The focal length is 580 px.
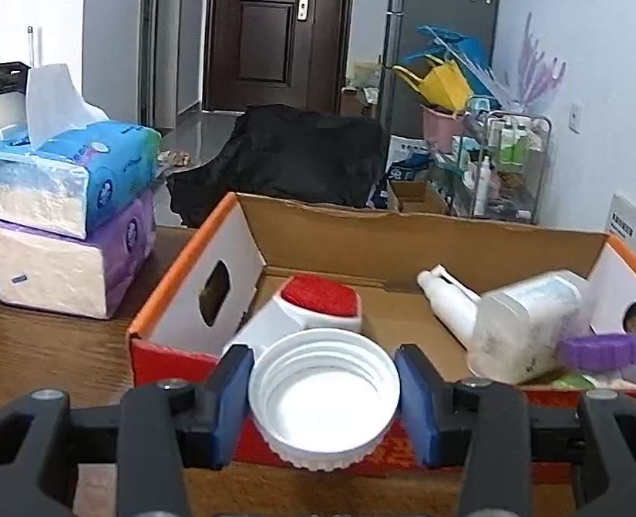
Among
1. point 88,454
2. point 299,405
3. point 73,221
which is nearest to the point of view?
point 88,454

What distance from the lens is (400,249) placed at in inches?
18.70

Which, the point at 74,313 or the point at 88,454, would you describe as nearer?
the point at 88,454

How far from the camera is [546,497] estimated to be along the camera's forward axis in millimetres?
275

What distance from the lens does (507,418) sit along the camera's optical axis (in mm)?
90

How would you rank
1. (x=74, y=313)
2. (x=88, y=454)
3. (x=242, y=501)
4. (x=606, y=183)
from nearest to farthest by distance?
(x=88, y=454)
(x=242, y=501)
(x=74, y=313)
(x=606, y=183)

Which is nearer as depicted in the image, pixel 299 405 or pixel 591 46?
pixel 299 405

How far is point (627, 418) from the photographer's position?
88mm

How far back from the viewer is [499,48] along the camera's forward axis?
2.62 metres

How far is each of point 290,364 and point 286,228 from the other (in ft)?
1.11

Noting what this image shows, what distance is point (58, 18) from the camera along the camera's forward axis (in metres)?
2.33

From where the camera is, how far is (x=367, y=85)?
167.61 inches

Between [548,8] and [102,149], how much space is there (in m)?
2.08

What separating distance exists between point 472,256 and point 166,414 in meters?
0.41

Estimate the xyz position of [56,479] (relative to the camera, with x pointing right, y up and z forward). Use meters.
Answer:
(-0.040, -0.035, 0.078)

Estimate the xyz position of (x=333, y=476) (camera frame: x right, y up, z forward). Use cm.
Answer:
(0.8, -11.5, 29.0)

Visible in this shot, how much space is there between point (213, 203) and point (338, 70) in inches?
126.75

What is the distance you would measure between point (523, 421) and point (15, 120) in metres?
0.46

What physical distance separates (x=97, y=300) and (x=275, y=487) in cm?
20.1

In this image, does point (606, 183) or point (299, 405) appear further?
point (606, 183)

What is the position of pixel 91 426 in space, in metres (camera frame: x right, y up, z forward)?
(-0.040, -0.030, 0.095)

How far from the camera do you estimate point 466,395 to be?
10.5 cm

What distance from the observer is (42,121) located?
0.37 m
